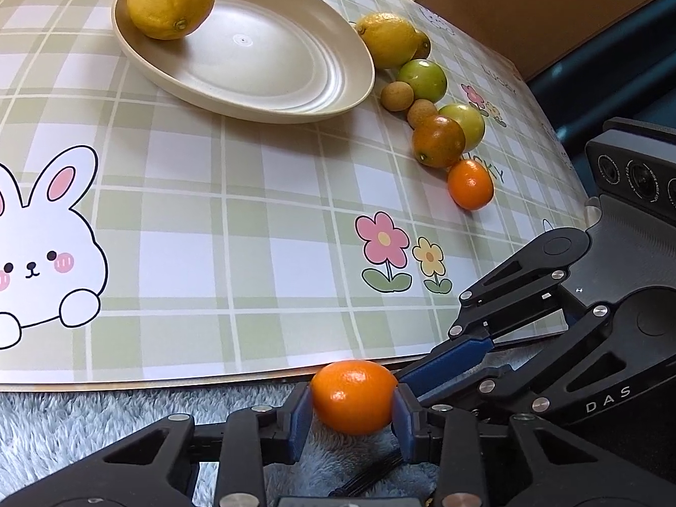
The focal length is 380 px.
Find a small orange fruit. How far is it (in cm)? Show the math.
Location: (353, 395)
Endpoints: (346, 434), (357, 359)
Apparent size = √((357 - 346)² + (434 - 359)²) = 76 px
Actual size ≈ 3.3 cm
Distance = focal length × actual size / apparent size = 380 × 3.3 / 76 = 16.5 cm
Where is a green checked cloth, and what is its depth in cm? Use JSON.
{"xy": [196, 243], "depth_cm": 16.3}
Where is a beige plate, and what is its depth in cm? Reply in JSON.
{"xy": [277, 81], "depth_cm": 21.8}
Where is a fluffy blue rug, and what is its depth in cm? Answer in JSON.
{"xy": [79, 431], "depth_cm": 11.1}
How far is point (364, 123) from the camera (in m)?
0.260
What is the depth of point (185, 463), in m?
0.082
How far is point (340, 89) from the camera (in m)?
0.241
